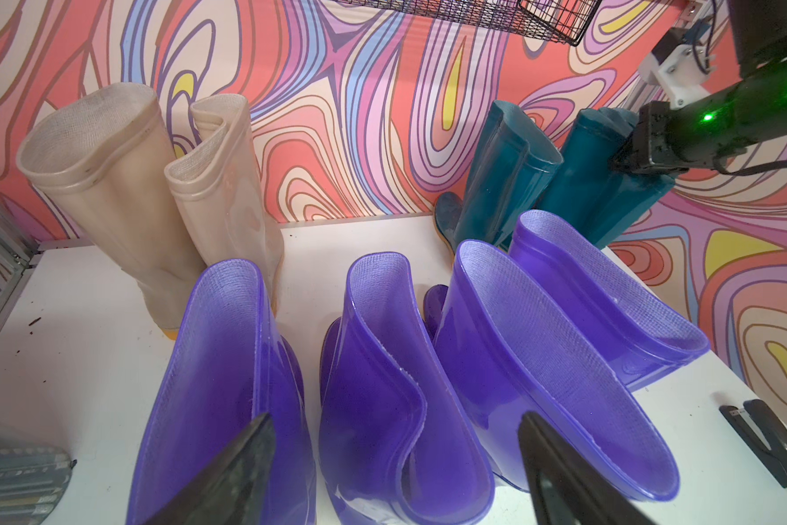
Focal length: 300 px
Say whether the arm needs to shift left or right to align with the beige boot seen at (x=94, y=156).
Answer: left
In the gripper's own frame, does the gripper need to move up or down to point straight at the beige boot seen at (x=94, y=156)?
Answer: up
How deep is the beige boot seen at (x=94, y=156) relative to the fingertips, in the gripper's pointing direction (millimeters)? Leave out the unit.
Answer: 181
